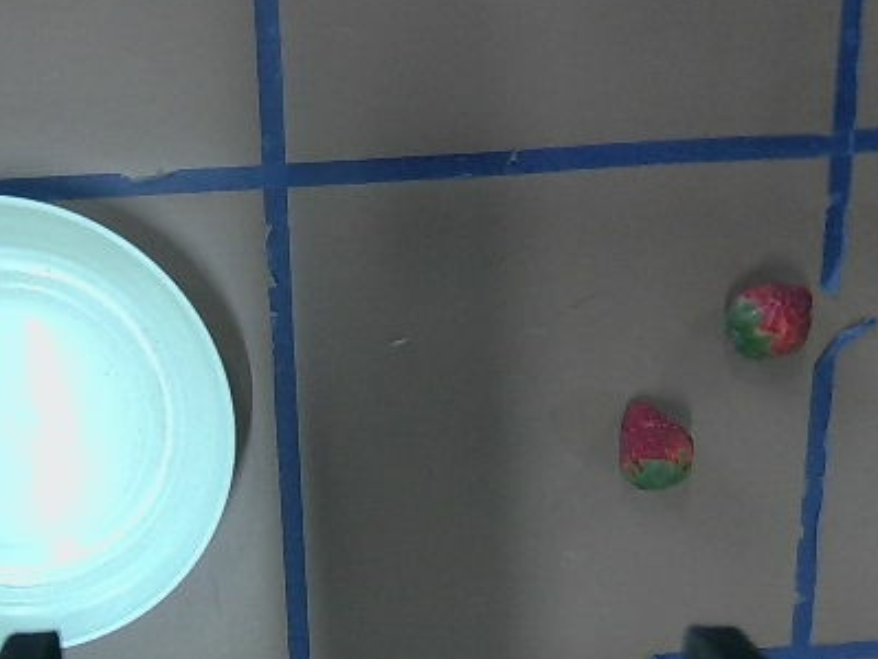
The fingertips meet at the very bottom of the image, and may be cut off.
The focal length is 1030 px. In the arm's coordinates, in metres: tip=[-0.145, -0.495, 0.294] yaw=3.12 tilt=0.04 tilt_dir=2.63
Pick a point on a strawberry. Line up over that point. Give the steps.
Strawberry: at (657, 444)
Going straight down, the gripper lands at: (311, 344)
Error right in the image ≈ 0.146 m
Error up in the image ≈ -0.044 m
Image right, in the arm's axes = (cos(yaw), sin(yaw)) = (cos(3.12), sin(3.12)) = (-1.000, 0.022)
Image up, in the arm's axes = (-sin(yaw), cos(yaw)) = (-0.022, -1.000)
Move = error right * image right + error up * image up = 0.146 * (-1.000, 0.022) + (-0.044) * (-0.022, -1.000) = (-0.145, 0.047) m
Target = tip + move = (-0.145, -0.495) + (-0.145, 0.047) = (-0.290, -0.448) m
Length of the move = sqrt((-0.145)^2 + 0.047^2) = 0.152 m
Lined up to begin with (within 0.02 m)? 0.152 >= 0.02, so no
